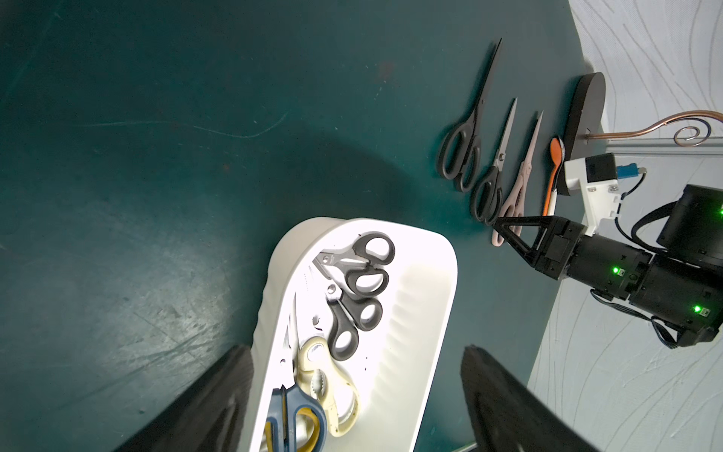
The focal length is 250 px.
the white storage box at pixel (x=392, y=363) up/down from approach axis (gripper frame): Down 0.15 metres.
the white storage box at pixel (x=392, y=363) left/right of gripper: Right.
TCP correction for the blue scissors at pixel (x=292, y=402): Left 0.05 metres / down 0.11 metres.
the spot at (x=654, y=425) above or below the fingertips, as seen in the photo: Below.
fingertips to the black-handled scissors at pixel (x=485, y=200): 0.31 metres.
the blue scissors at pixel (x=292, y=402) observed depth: 0.19 metres.
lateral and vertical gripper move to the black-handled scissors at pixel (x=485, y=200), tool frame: Right 0.17 metres / down 0.04 metres.
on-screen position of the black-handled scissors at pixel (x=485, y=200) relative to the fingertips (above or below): Above.
